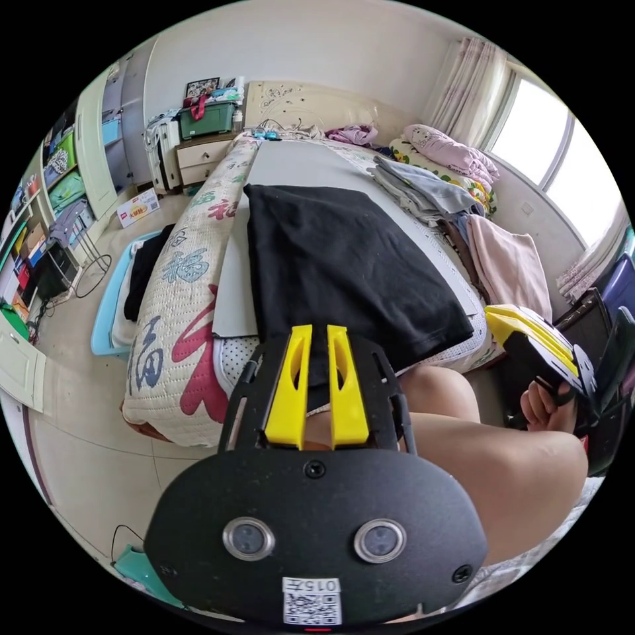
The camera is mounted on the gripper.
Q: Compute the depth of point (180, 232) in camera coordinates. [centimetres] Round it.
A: Maybe 31 cm.
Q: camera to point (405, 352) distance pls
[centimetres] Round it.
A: The camera is 23 cm from point (405, 352).
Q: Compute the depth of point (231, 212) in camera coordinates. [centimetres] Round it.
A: Somewhere near 36 cm.
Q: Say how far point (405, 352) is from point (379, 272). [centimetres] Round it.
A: 12 cm
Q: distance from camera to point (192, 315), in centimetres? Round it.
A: 21 cm.
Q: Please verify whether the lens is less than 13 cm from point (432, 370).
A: no
